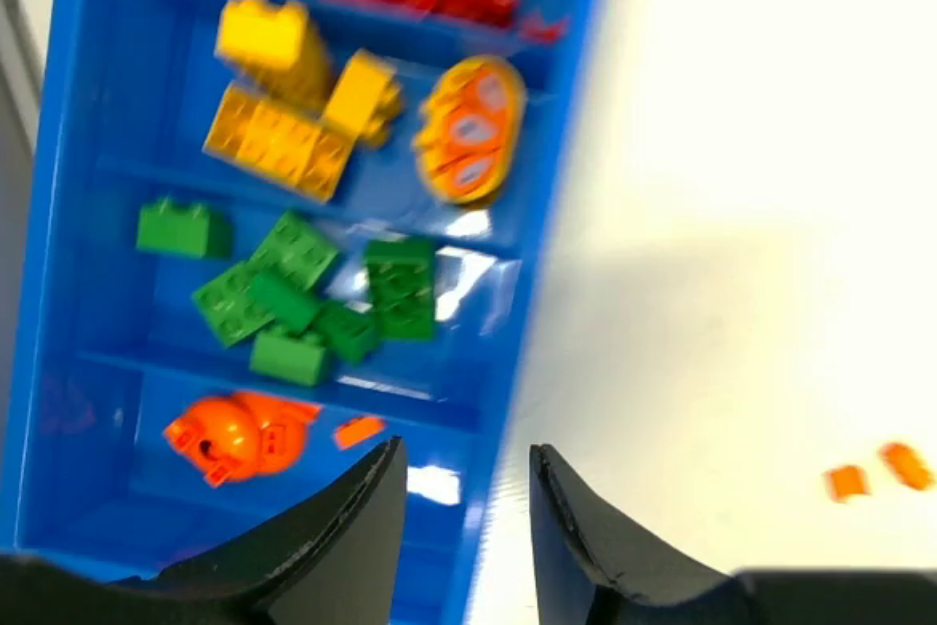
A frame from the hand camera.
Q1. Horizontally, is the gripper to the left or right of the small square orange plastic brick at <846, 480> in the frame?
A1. left

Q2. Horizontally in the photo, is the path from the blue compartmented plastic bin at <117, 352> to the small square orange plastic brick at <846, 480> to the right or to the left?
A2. right

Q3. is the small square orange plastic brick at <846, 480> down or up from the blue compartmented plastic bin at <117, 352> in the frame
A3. down

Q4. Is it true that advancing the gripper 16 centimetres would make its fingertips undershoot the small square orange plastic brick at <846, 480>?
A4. no

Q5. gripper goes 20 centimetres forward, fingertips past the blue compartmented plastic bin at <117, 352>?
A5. yes

